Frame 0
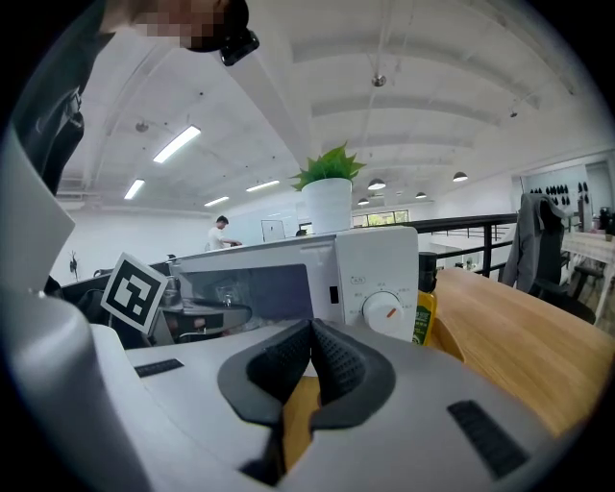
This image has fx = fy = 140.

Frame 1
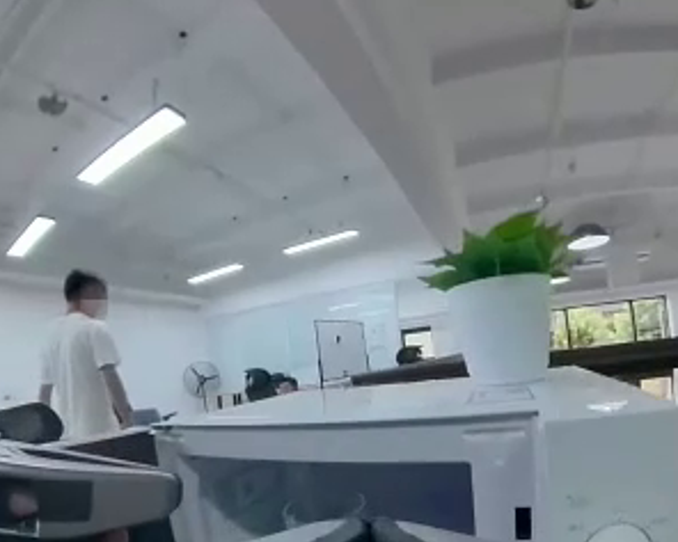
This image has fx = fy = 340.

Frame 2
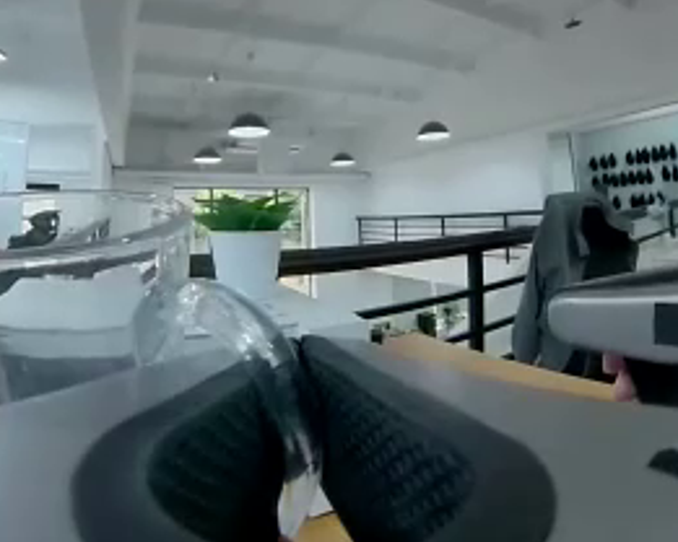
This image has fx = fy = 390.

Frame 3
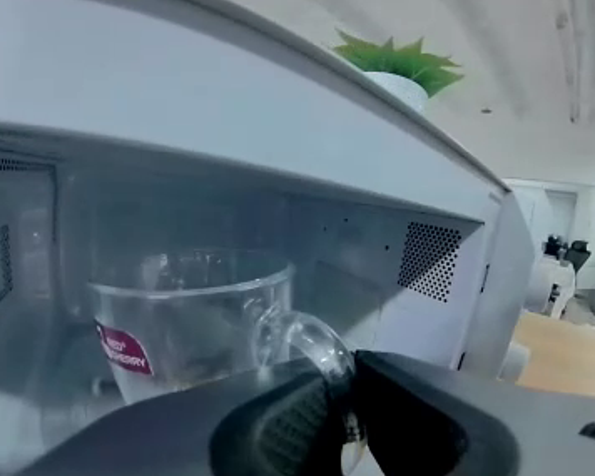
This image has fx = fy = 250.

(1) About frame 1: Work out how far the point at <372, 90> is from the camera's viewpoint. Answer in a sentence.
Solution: The depth is 1.50 metres.
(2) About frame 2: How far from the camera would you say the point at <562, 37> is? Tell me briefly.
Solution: 5.20 metres, roughly.
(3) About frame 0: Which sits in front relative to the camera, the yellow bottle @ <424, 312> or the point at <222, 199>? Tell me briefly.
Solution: The yellow bottle @ <424, 312>.
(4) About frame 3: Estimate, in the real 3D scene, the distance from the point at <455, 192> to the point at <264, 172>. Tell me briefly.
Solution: approx 0.10 metres
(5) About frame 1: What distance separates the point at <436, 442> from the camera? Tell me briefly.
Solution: About 0.20 metres.
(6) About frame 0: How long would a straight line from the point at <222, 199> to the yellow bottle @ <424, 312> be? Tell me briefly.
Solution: Approximately 6.67 metres.
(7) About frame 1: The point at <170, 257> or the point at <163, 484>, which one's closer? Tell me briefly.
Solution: The point at <163, 484>, by the look of it.
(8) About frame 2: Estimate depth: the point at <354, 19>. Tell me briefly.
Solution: 4.44 metres or so.
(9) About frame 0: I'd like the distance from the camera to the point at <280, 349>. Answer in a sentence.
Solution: The point at <280, 349> sits about 0.07 metres away.
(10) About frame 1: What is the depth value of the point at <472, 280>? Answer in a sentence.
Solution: It's about 0.33 metres away.
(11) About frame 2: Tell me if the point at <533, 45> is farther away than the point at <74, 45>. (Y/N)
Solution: Y
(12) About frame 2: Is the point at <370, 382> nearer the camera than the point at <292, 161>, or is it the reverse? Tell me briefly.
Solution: The point at <370, 382>.
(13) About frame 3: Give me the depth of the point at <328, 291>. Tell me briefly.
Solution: Maybe 0.29 metres.
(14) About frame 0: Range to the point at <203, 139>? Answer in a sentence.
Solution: The point at <203, 139> sits about 2.58 metres away.
